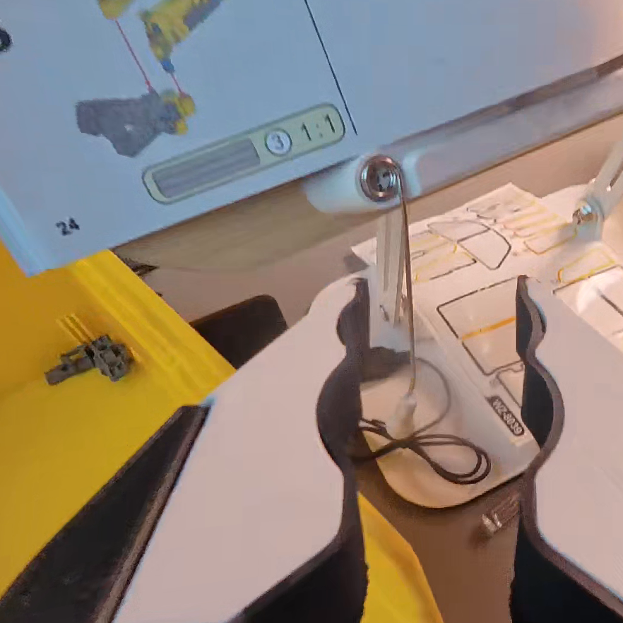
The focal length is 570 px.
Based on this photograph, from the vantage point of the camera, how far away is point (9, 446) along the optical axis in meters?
0.340

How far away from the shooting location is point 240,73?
5.50 inches

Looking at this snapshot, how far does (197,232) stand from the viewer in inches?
6.20

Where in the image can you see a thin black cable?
(436, 453)

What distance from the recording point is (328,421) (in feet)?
0.311

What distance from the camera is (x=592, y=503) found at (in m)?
0.068

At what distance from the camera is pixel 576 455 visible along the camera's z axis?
76mm

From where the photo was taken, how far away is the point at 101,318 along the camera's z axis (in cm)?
36.8

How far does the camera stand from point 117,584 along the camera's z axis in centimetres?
7.2
